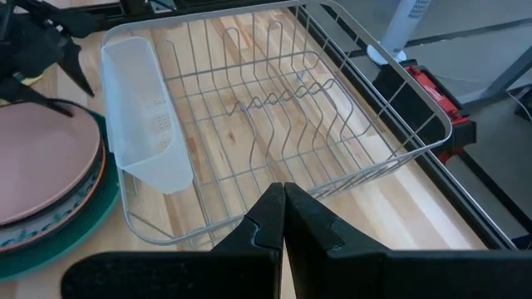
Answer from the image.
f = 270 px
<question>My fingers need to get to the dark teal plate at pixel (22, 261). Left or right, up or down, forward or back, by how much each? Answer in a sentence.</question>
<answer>Relative to the gripper's fingertips, the dark teal plate is positioned 0.283 m left, 0.171 m down and 0.141 m forward.</answer>
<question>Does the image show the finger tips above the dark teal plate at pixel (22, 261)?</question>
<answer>Yes.</answer>
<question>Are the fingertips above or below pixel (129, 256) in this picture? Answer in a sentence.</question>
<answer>The fingertips appear above pixel (129, 256) in the picture.</answer>
